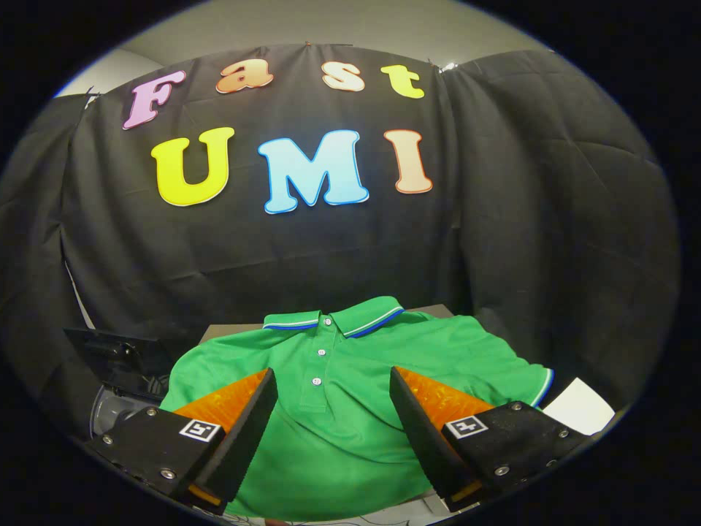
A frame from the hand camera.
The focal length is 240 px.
- the green polo shirt near <337, 424> camera range (millimeters): 152
- point <177, 252> camera range (millimeters): 679
- point <254, 338> camera range (millimeters): 263
- the button placket near <318, 365> camera range (millimeters): 223
- the black cloth wall near <520, 219> camera range (millimeters): 675
